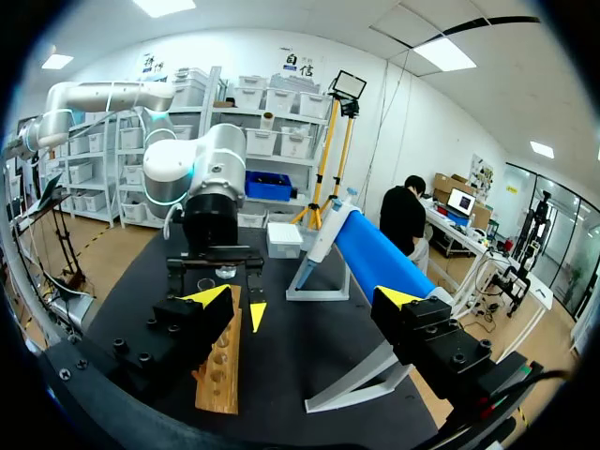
> The white box width? Use centimetres.
11.6
> The white pipette and the blue stand: which is further from the camera?
white pipette
> The white box and the rack: which of them is farther from the lens?
white box
